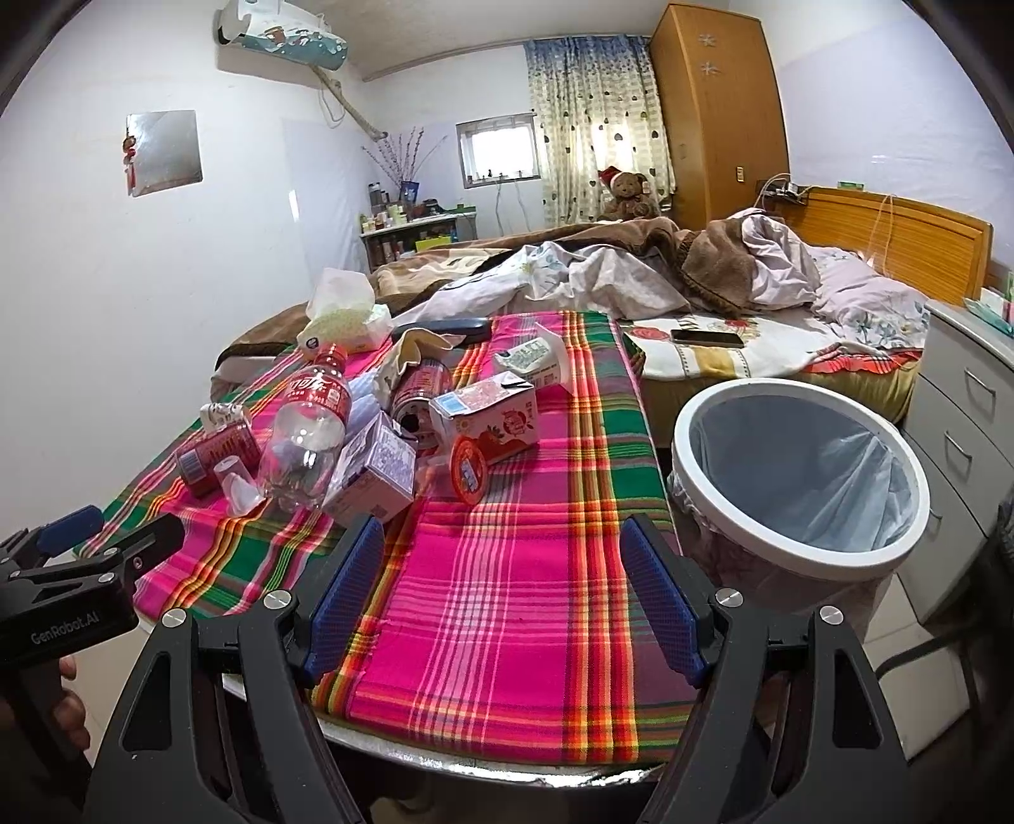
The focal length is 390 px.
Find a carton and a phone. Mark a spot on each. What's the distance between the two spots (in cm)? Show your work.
Carton: pixel (494, 410), depth ≈ 26.7 cm
Phone: pixel (681, 336), depth ≈ 73.3 cm
Offset across the image ≈ 41.9 cm
Depth offset = 73.3 - 26.7 = 46.6 cm
Distance = √(offset across the image² + depth offset²) = √(41.9² + 46.6²) = 62.7 cm
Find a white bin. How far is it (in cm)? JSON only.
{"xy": [804, 479], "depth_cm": 30.5}
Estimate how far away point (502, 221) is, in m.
2.586
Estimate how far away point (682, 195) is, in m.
1.982
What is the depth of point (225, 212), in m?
1.252
